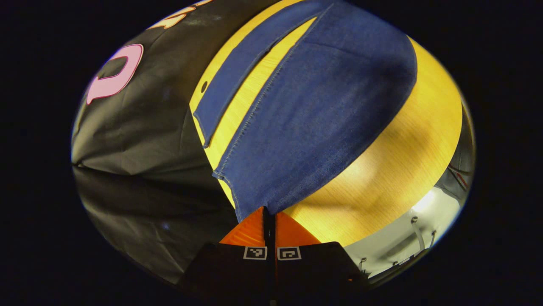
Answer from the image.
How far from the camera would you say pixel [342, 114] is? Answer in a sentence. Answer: From where the picture was taken, pixel [342, 114] is about 110mm away.
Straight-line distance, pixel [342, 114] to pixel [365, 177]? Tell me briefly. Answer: A string stretched from pixel [342, 114] to pixel [365, 177] would measure 72mm.
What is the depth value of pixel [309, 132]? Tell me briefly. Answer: The picture puts pixel [309, 132] at a depth of 138mm.
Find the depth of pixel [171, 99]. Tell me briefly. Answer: Pixel [171, 99] is at a depth of 446mm.
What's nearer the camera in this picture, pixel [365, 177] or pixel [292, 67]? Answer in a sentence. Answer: Looking at pixel [365, 177] and pixel [292, 67], what sits nearer the lens is pixel [365, 177].
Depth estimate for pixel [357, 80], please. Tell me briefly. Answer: From the lens, pixel [357, 80] is about 95mm away.
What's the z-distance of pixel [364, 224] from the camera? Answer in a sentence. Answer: From where the picture was taken, pixel [364, 224] is about 102mm away.
